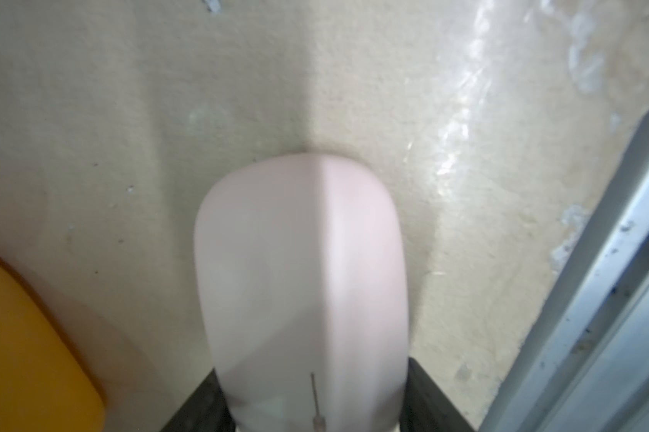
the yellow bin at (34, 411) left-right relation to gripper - Left
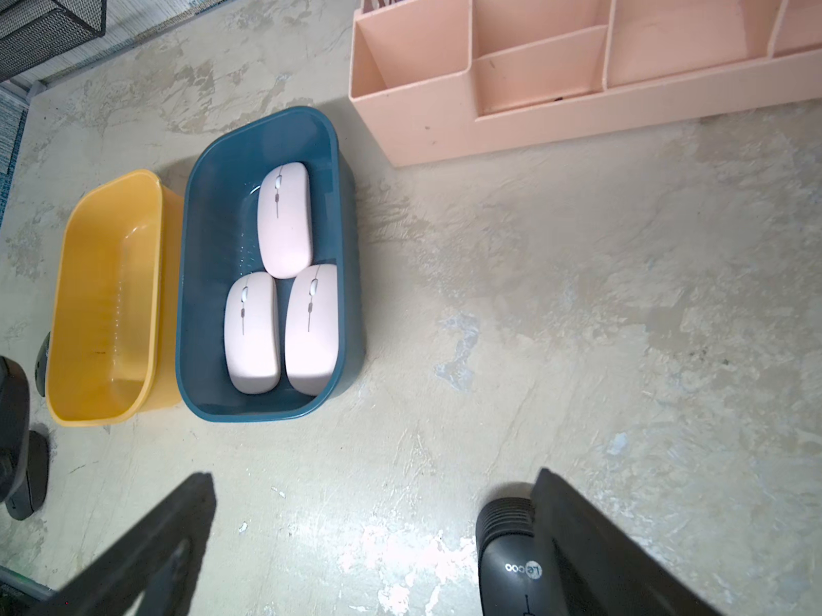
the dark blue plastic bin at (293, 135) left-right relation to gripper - Left
